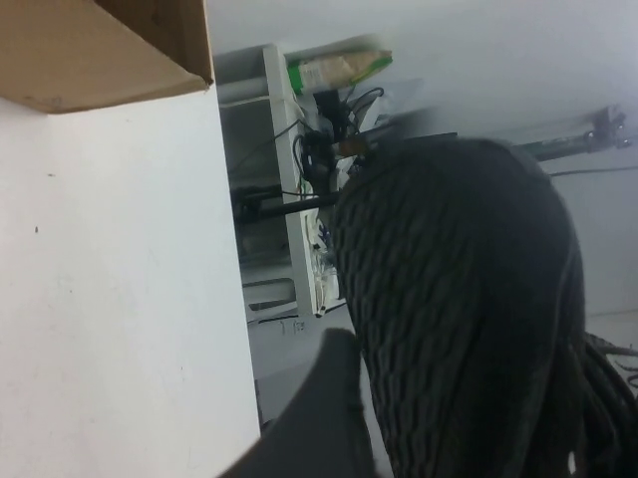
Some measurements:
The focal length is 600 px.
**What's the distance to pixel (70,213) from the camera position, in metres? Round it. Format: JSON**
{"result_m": 0.46}

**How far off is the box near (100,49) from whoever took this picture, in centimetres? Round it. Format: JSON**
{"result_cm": 33}

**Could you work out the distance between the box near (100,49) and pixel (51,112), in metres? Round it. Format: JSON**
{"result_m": 0.13}

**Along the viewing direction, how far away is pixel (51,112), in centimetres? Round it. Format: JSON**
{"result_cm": 44}

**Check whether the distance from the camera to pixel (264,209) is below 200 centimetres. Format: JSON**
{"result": true}

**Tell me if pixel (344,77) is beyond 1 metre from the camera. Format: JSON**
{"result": true}

